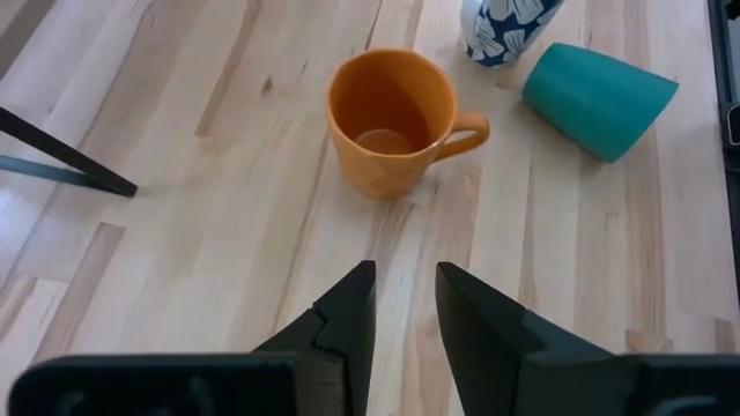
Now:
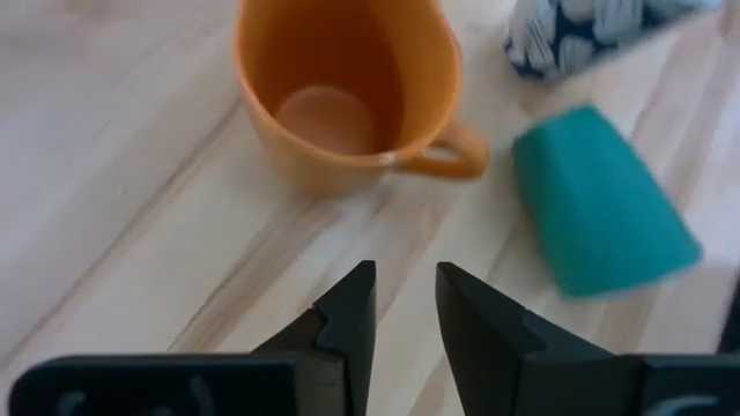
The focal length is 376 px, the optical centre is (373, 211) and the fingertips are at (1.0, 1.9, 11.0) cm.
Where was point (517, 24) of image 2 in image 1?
[468, 37]
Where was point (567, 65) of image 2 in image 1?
[514, 47]
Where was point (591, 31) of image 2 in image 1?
[516, 21]
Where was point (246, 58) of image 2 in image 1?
[334, 111]
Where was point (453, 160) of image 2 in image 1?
[468, 135]
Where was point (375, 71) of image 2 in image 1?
[398, 106]
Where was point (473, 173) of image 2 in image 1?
[485, 137]
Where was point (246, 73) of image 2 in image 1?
[335, 119]
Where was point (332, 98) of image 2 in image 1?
[379, 135]
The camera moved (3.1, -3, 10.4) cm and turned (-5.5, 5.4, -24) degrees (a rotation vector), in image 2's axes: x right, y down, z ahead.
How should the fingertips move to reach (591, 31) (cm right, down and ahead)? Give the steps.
Match in image 1: (516, 21)
Lens distortion: small
With the camera's turn undone = (516, 21) rotated by (5.5, -5.4, 24) degrees = (555, 53)
Parallax in x = 555 - 591 = -36 px
Pixels from centre = 555 - 373 = 182 px
Depth = (focal length * move right - pixels from centre * move ahead) / parallax = (376 * 3.1 - 182 * 10.4) / (-36) = (1165.6 - 1892.8) / (-36) = -727.2 / (-36) = 20.2 cm
Right of the camera ≈ 11.9 cm
Down from the camera ≈ -9.8 cm
From the fingertips = (right, down, depth) - fingertips = (11.9, -9.8, 20.2) - (1.0, 1.9, 11.0) = (10.9, -11.7, 9.2) cm
Is that point where the fingertips would close? no
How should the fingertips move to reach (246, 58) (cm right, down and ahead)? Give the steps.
Match in image 1: (334, 111)
Lens distortion: small
With the camera's turn undone = (334, 111) rotated by (5.5, -5.4, 24) degrees = (351, 56)
Parallax in x = 351 - 246 = 105 px
Pixels from centre = 351 - 373 = -22 px
Depth = (focal length * move right - pixels from centre * move ahead) / parallax = (376 * 3.1 - (-22) * 10.4) / 105 = (1165.6 - (-228.8)) / 105 = 1394.4 / 105 = 13.3 cm
Right of the camera = (x - centre x) * depth / focal length = (246 - 373) * 13.3 / 376 = -4.5 cm
Down from the camera = (y - centre y) * depth / focal length = (58 - 211) * 13.3 / 376 = -5.4 cm
From the fingertips = (right, down, depth) - fingertips = (-4.5, -5.4, 13.3) - (1.0, 1.9, 11.0) = (-5.5, -7.3, 2.3) cm
Is that point where the fingertips would close? no
